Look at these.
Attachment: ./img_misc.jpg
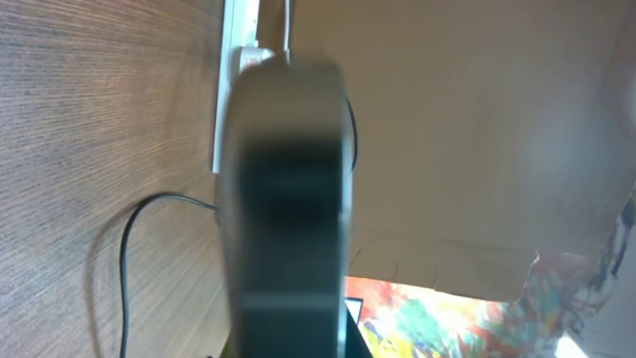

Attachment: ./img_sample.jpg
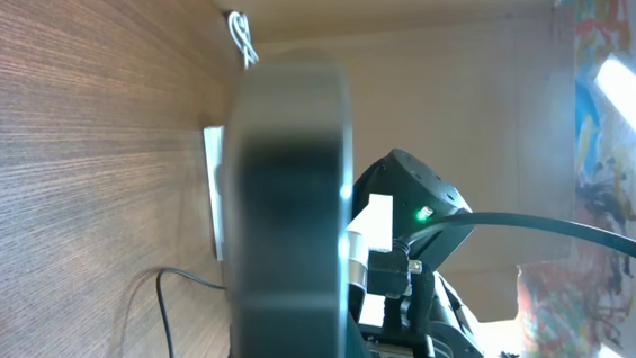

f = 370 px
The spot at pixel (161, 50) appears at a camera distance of 40.7 cm.
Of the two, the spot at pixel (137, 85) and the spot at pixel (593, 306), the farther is the spot at pixel (593, 306).
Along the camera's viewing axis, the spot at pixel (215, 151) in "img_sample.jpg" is 53.2 cm out.
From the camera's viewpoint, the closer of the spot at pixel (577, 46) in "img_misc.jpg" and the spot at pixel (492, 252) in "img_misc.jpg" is the spot at pixel (577, 46) in "img_misc.jpg".
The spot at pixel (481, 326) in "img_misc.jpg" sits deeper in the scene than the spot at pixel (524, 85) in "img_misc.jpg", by 193.8 cm.
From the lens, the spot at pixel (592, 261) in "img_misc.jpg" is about 248.2 cm away.
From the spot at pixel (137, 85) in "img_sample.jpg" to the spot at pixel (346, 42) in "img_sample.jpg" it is 63.5 cm.
